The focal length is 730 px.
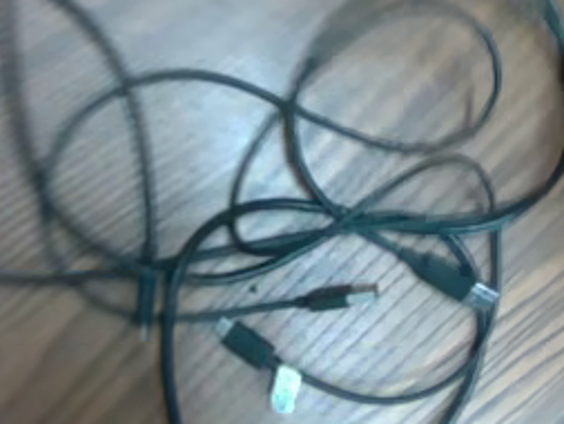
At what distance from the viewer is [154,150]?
33.0 centimetres

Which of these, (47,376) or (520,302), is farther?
(520,302)

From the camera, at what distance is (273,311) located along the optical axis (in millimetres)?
331

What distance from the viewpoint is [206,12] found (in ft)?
1.100

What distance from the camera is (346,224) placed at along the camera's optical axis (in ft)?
1.100

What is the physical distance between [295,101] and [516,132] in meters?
0.109

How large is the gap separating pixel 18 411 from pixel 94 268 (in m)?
0.066

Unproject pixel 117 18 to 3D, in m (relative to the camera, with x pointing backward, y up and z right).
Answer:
(-0.331, 0.083, -0.069)

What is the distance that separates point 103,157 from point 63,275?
0.173 feet

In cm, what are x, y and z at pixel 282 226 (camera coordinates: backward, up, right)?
(-33.3, -0.7, 0.1)

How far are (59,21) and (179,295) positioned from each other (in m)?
0.126

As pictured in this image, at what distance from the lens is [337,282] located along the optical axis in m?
0.334

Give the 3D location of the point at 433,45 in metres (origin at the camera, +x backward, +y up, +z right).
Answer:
(-0.344, 0.080, 0.073)

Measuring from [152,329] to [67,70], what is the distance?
0.115m

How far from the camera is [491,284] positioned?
0.341 m

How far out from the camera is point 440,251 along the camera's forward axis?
339mm

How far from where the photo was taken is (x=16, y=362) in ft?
1.050

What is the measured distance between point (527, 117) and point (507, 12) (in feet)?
0.172

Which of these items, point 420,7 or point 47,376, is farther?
point 420,7

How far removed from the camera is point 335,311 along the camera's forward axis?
33.3 centimetres
